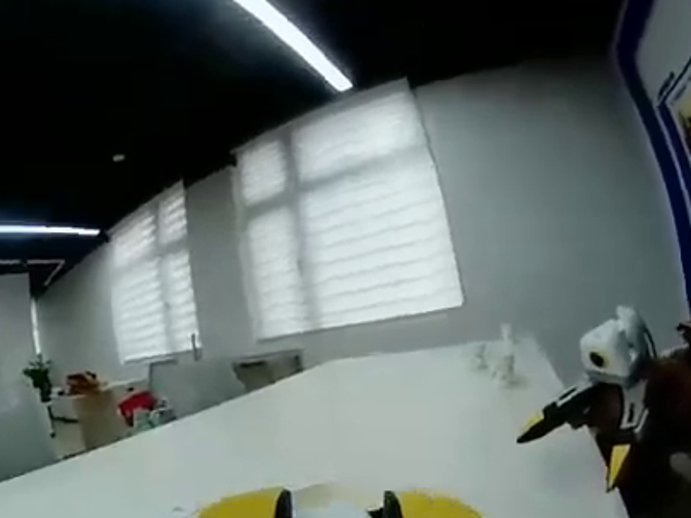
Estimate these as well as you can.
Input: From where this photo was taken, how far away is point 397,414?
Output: 771 mm
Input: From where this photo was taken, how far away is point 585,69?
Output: 1948 mm
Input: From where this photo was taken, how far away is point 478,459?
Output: 456 mm
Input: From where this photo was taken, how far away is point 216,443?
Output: 734 mm
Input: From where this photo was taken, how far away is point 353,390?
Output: 1122 mm
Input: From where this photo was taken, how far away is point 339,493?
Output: 268 mm
